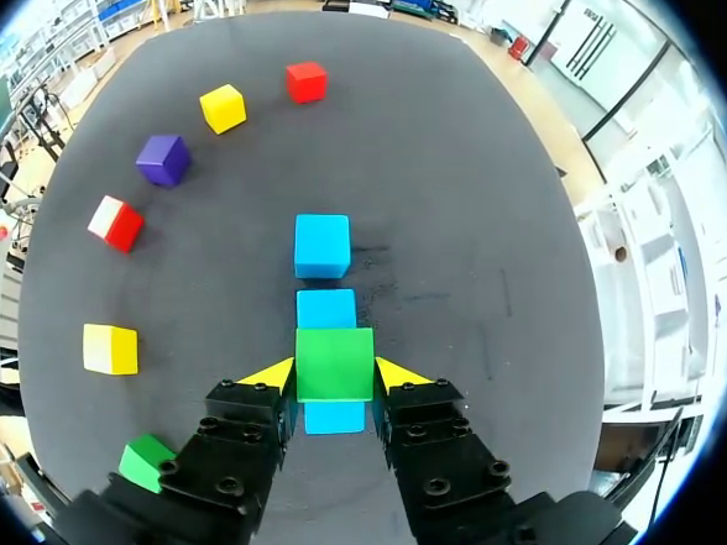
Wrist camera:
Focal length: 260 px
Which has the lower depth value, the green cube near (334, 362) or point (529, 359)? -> The green cube near (334, 362)
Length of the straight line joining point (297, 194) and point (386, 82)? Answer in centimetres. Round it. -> Around 19 cm
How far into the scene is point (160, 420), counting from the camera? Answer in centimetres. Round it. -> Around 11 cm
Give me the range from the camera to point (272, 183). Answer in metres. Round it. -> Around 0.18 m
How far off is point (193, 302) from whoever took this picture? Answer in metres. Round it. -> Around 0.14 m
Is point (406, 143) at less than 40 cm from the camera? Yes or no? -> Yes
